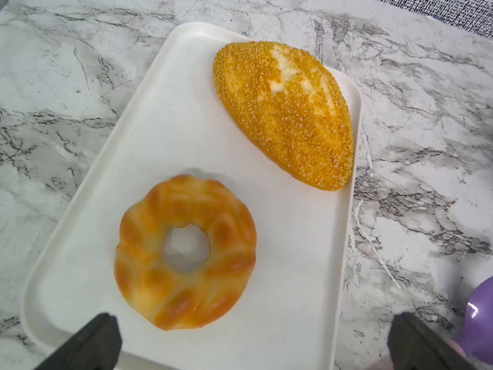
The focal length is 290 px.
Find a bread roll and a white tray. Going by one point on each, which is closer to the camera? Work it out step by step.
Bread roll: at (279, 91), depth ≈ 24.0 cm
White tray: at (253, 362), depth ≈ 20.4 cm
Compare the depths: 20.4 < 24.0
Answer: white tray
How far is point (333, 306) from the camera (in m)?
0.224
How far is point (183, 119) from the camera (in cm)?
27.5
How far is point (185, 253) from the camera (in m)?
0.223
